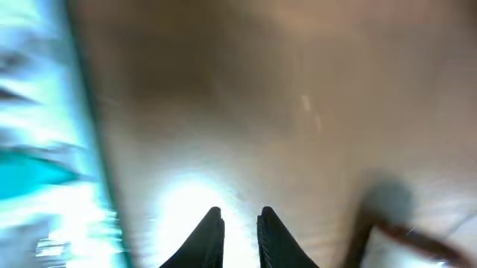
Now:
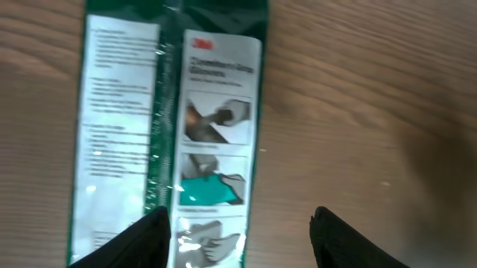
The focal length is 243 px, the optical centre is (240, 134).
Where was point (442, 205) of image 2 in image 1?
[391, 111]
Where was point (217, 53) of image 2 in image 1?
out of view
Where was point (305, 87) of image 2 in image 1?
out of view
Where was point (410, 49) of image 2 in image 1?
out of view
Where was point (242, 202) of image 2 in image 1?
[81, 177]
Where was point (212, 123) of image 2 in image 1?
out of view
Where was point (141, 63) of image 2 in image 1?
out of view
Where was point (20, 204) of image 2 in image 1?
out of view
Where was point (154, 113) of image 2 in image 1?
out of view
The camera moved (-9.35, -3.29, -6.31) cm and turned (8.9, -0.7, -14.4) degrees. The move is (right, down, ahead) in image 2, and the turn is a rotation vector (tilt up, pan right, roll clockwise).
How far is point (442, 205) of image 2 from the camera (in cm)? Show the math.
In image 1: (391, 111)
Lens distortion: small
Without the rotation = (391, 111) rotated by (-8.9, 0.7, 14.4) degrees = (393, 188)
Shift in x = 393 − 442 = -49 px
Pixels from centre = 393 − 240 = 153 px
Depth = (focal length × move right − pixels from centre × move ahead) ÷ shift = (243 × (-9.35) − 153 × (-6.31)) ÷ (-49) = (-2272.05 − (-965.43)) ÷ (-49) = -1306.62 ÷ (-49) = 26.7 cm
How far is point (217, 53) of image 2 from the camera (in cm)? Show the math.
In image 1: out of view, so can't triangulate
Depth by eye ≈ 18.8 cm
